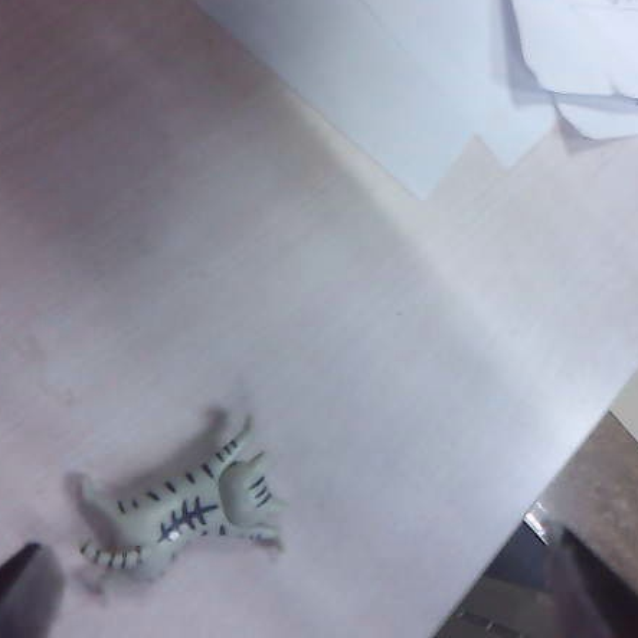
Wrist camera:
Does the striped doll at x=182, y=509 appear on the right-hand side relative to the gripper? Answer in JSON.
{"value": false}
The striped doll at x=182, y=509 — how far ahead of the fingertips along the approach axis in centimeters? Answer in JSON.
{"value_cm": 7}
